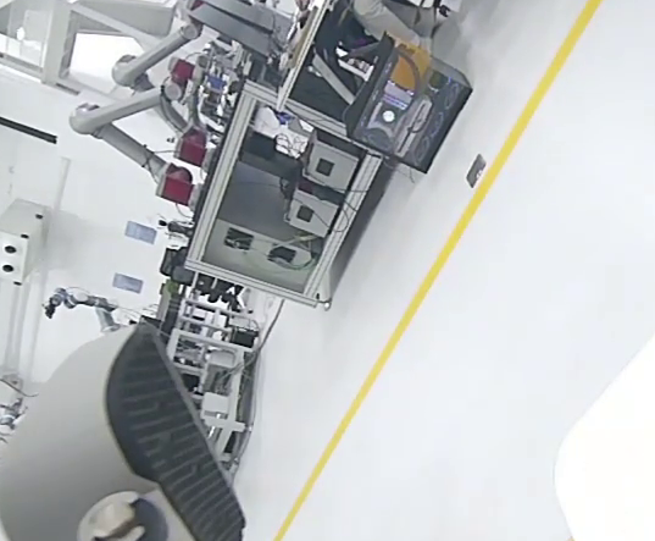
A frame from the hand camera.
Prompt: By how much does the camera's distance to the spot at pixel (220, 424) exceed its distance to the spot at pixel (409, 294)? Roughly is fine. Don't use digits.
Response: eight feet

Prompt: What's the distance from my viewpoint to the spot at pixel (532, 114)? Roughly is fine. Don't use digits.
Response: seven feet

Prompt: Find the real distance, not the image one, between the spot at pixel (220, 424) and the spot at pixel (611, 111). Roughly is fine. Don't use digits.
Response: fourteen feet

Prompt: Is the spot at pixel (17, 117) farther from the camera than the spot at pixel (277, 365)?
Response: yep

